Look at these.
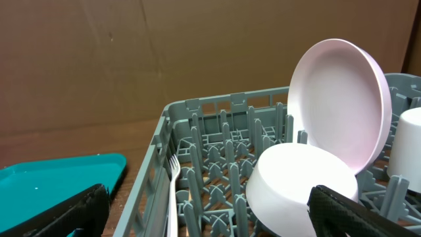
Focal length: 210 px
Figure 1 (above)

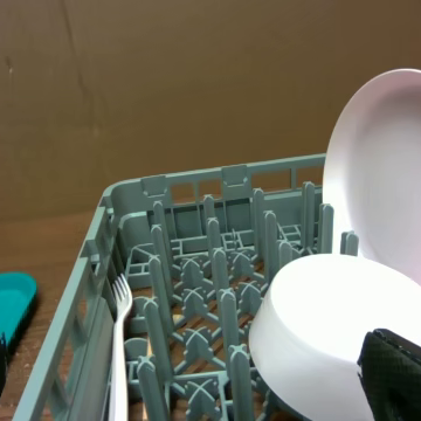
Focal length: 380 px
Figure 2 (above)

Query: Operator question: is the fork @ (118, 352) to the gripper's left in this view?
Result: yes
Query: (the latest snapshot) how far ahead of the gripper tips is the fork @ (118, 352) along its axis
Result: around 153 mm
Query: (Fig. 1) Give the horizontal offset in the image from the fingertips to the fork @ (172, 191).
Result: left: 53 mm
